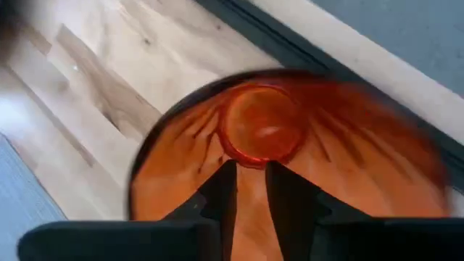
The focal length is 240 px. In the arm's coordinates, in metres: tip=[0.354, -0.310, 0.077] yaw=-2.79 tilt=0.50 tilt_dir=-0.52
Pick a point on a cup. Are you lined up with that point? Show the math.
Cup: pixel (283, 156)
Going straight down, the gripper lands at: (275, 157)
Error right in the image ≈ 0.005 m
Error up in the image ≈ 0.000 m
Image right, in the arm's axes = (cos(yaw), sin(yaw)) = (cos(-2.79), sin(-2.79)) = (-0.939, -0.344)
Image up, in the arm's axes = (-sin(yaw), cos(yaw)) = (0.344, -0.939)
Move = error right · image right + error up · image up = 0.005 · (-0.939, -0.344) + 0.000 · (0.344, -0.939) = (-0.005, -0.002) m
New position = tip + move = (0.354, -0.310) + (-0.005, -0.002) = (0.349, -0.312) m
Distance to move = √((-0.005)² + (-0.002)²) = 0.005 m
Lined up (within 0.02 m)? 0.005 < 0.02, so yes
